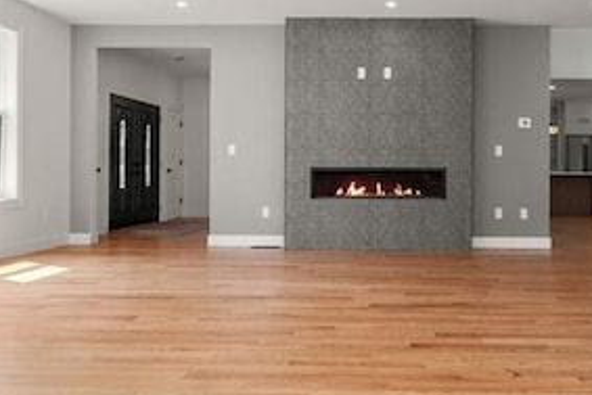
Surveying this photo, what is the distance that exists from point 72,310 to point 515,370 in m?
2.81

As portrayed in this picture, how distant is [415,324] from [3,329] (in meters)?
2.28

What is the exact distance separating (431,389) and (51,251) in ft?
19.1

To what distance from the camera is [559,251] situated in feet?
22.9

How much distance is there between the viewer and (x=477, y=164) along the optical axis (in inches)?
293

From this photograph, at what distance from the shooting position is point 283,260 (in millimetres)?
6598

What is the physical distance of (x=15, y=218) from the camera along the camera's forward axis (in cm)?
719

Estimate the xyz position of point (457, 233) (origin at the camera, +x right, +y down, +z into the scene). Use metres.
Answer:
(1.84, 0.39, 7.20)

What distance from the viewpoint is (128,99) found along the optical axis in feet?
31.8

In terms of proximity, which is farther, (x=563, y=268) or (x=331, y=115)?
(x=331, y=115)

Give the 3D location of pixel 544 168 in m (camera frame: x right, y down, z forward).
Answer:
(2.95, -0.35, 7.33)

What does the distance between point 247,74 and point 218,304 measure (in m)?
4.10

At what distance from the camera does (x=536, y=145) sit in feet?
23.9

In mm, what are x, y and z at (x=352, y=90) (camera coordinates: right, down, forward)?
(666, -1216, 7279)

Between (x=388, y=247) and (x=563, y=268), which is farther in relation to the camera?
(x=388, y=247)

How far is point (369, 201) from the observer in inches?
290

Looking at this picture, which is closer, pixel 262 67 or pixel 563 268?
pixel 563 268

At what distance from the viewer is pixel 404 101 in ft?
23.6

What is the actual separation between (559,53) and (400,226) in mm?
5352

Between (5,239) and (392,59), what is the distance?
4.42 m

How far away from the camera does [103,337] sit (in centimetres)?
362
